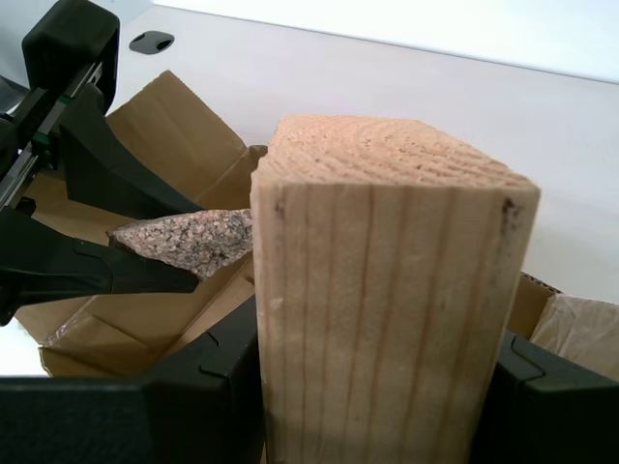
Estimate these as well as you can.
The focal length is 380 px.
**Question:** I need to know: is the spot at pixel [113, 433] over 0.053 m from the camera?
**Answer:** no

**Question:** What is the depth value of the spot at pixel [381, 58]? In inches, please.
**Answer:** 19.8

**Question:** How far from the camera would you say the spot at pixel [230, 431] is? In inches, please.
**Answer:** 2.4

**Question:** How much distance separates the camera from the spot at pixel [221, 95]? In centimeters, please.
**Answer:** 53.0

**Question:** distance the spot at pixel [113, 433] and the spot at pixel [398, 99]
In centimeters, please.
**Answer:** 46.9

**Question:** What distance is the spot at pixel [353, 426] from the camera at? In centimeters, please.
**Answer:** 6.9

